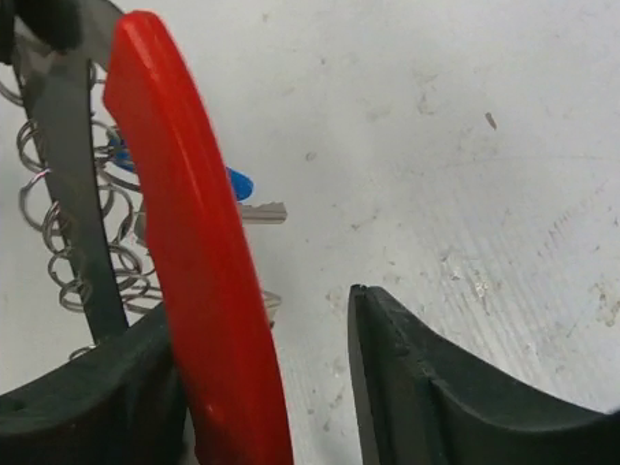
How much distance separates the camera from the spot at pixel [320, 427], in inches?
11.8 in
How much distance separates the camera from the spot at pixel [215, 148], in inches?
3.1 in
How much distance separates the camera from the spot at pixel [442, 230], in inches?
12.9 in
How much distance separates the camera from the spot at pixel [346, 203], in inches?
13.9 in
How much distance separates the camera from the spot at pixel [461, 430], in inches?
2.7 in
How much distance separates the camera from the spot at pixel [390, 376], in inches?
4.4 in
